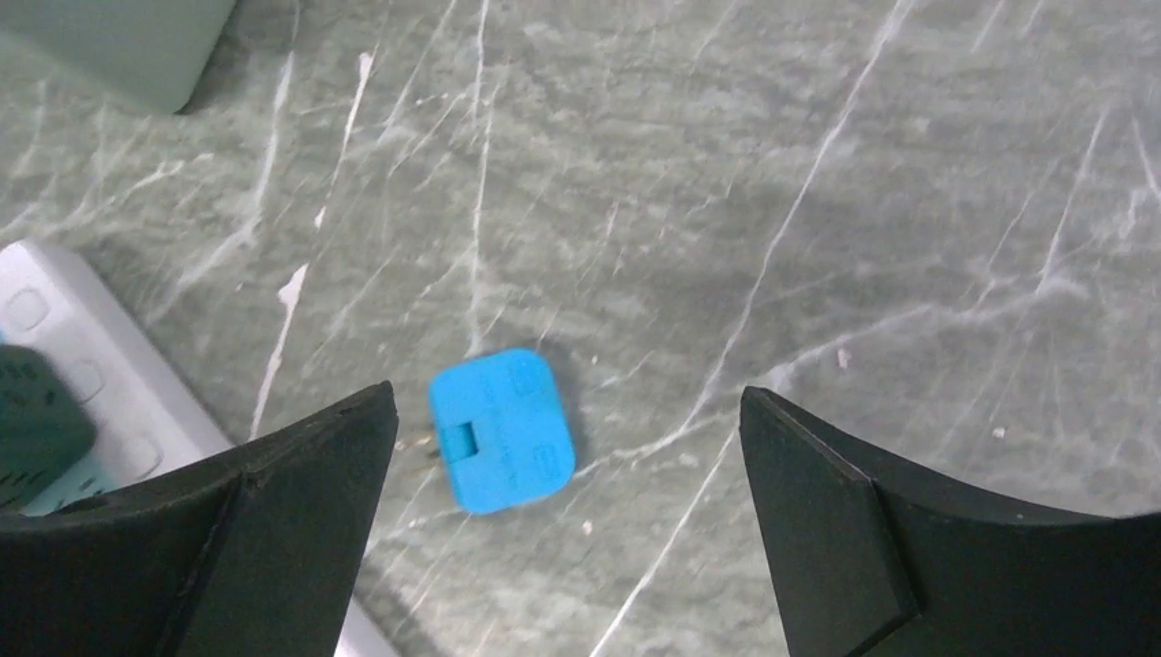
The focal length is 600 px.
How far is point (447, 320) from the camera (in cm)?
28.1
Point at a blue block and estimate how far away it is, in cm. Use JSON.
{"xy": [497, 411], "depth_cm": 25.8}
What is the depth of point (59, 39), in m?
0.22
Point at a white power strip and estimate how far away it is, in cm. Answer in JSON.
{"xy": [62, 315], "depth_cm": 25.4}
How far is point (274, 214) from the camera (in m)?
0.29
